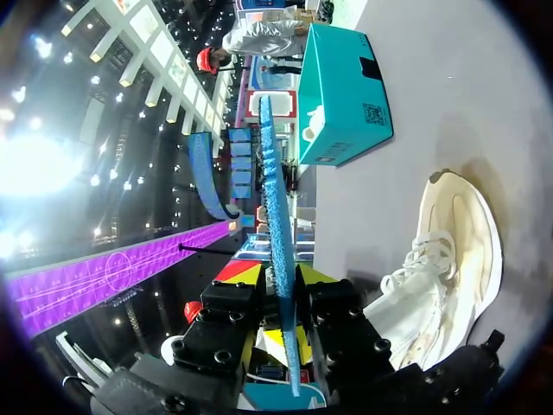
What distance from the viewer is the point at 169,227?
18.849ft

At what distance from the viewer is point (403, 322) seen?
95 millimetres

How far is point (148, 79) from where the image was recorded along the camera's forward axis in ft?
12.41

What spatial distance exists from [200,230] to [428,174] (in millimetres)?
7823

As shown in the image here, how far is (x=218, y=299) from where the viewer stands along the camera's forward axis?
0.234ft

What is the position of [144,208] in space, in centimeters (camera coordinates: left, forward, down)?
(424.2, 458.2, 31.9)

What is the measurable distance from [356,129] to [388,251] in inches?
9.19

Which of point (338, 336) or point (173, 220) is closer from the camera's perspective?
point (338, 336)

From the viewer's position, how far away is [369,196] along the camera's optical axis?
39.2cm

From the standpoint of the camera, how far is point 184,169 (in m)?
6.43

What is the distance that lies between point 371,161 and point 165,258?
22.111 feet

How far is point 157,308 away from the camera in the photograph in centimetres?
455.6

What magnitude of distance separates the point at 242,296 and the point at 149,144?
6350 mm

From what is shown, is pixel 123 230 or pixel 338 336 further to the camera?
pixel 123 230

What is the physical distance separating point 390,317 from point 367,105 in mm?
324

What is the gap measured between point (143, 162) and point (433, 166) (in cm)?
620.2

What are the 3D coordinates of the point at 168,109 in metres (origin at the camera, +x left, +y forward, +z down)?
(4.013, 5.079, -3.190)

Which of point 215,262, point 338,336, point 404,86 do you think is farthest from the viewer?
point 215,262

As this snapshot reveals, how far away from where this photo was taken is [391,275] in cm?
14.4

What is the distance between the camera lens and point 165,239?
5.29m

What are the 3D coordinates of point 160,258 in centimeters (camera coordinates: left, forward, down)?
(401.7, 493.1, 202.0)

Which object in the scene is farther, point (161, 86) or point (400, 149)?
point (161, 86)

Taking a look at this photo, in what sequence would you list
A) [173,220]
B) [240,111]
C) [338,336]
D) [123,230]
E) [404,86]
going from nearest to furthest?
1. [338,336]
2. [404,86]
3. [123,230]
4. [173,220]
5. [240,111]
